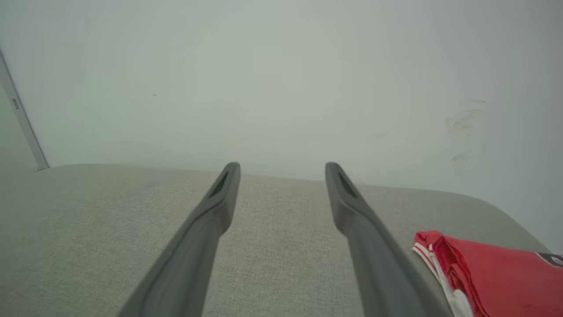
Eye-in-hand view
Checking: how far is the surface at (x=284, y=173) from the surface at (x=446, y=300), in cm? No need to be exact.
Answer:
48 centimeters
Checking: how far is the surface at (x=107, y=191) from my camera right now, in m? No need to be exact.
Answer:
0.42 meters
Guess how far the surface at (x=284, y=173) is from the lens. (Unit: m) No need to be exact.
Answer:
0.65 meters
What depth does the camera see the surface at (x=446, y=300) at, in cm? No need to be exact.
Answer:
21 centimeters
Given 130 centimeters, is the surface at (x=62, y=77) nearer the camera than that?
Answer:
yes
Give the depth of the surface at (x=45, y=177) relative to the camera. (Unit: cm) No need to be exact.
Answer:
49 centimeters
